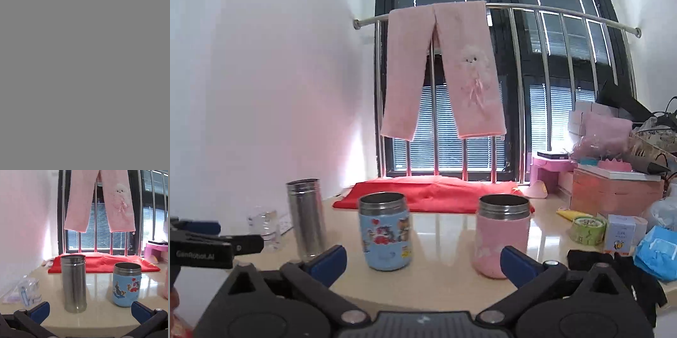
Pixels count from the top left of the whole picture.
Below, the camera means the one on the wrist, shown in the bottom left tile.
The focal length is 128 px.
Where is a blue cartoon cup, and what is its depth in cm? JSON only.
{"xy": [126, 284], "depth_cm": 32.5}
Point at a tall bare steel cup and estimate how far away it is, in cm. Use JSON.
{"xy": [74, 283], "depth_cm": 31.6}
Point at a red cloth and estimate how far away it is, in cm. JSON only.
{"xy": [103, 263], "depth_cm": 79.5}
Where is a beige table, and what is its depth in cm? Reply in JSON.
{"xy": [102, 321], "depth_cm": 30.2}
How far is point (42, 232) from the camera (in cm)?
86.0
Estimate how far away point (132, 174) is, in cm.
90.0
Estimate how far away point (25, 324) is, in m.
0.071
